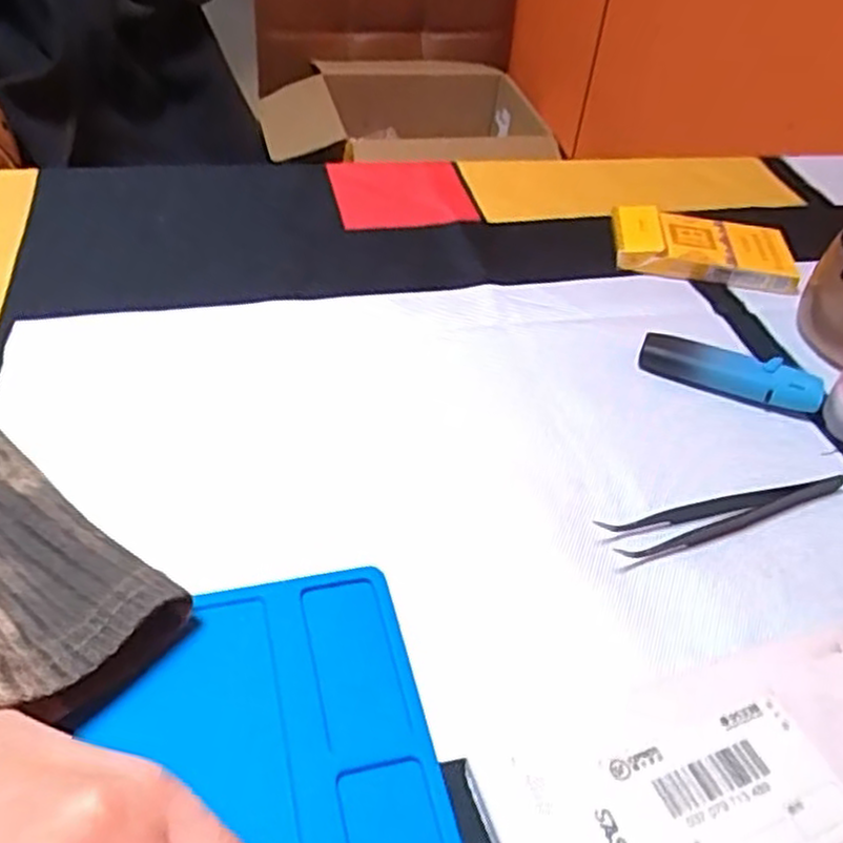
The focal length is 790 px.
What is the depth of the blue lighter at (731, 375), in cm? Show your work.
Opposite edges: (639, 350), (825, 398)
Actual size ≈ 9.1 cm
Size in the image = sqrt((825 - 639)^2 + (398 - 350)^2) = 192 px
Depth = focal length * actual size / size in the image = 790 * 9.1 / 192 = 37.4 cm
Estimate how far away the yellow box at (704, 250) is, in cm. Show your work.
Opposite edges: (613, 235), (796, 262)
Actual size ≈ 10.7 cm
Size in the image = sqrt((796 - 613)^2 + (262 - 235)^2) = 185 px
Depth = focal length * actual size / size in the image = 790 * 10.7 / 185 = 45.7 cm
